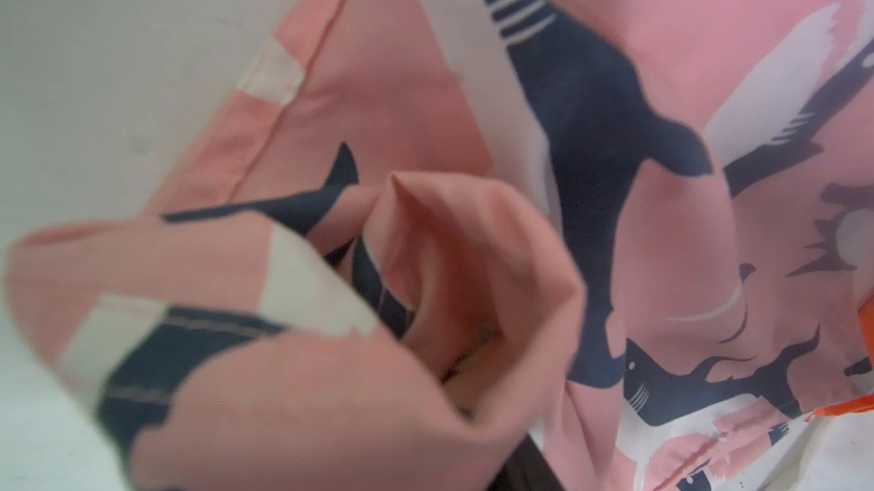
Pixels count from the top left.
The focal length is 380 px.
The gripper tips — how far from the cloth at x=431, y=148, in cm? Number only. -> 6.3
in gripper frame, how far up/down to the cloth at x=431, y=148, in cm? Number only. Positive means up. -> 5.9
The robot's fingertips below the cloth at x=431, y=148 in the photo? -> yes
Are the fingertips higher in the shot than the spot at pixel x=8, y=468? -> yes
